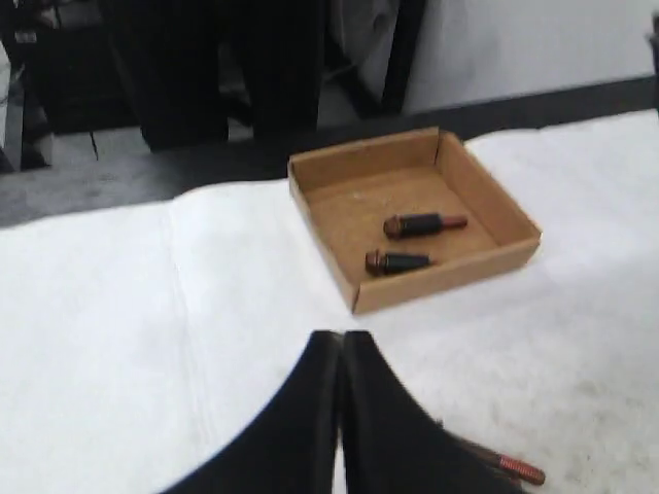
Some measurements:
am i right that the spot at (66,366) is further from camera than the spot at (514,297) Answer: nope
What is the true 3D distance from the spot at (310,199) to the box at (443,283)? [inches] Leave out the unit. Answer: 5.7
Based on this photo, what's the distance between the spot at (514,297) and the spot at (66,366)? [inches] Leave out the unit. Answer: 12.7
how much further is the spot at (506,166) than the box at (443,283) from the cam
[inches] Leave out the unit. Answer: 5.1
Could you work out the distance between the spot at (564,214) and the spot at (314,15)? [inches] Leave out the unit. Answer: 18.7
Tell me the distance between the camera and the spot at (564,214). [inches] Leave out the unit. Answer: 18.4
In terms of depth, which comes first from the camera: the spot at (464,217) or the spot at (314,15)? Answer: spot at (464,217)
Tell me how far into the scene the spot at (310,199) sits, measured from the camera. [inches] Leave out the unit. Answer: 18.1
